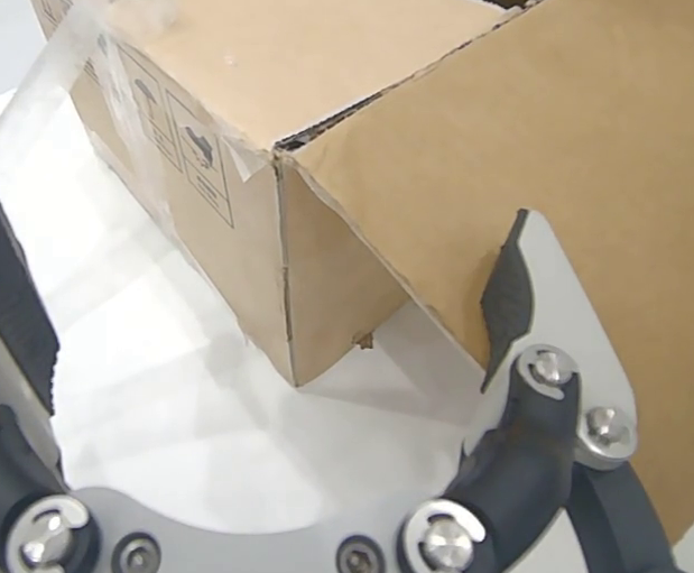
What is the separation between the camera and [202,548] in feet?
0.214

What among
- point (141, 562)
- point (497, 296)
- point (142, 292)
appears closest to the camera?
point (141, 562)

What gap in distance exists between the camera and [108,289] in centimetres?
30.2

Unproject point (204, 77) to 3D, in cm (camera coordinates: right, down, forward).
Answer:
(-4.5, -6.8, 16.4)

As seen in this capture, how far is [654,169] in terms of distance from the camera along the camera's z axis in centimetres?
16.7

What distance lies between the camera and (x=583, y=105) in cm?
16.9

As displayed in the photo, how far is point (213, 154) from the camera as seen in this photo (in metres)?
0.174

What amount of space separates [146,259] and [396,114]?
0.215 metres

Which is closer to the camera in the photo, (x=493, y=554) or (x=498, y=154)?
(x=493, y=554)

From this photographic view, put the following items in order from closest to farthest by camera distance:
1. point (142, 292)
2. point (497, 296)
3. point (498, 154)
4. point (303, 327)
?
point (497, 296) < point (498, 154) < point (303, 327) < point (142, 292)

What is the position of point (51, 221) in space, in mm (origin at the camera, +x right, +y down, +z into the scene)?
(-192, -39, 324)

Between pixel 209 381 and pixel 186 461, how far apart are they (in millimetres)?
39

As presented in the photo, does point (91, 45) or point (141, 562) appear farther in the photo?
point (91, 45)

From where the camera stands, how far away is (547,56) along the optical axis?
173mm

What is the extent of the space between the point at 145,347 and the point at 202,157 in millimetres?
141

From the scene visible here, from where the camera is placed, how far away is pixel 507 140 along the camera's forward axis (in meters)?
0.158

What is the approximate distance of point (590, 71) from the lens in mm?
175

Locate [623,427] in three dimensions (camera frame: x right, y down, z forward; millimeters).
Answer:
(38, 19, 87)

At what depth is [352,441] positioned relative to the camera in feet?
0.883

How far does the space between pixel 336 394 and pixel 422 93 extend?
167 mm

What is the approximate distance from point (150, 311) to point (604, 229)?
0.230 m

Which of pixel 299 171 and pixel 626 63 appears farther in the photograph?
pixel 626 63

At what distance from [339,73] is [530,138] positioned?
6.0 cm
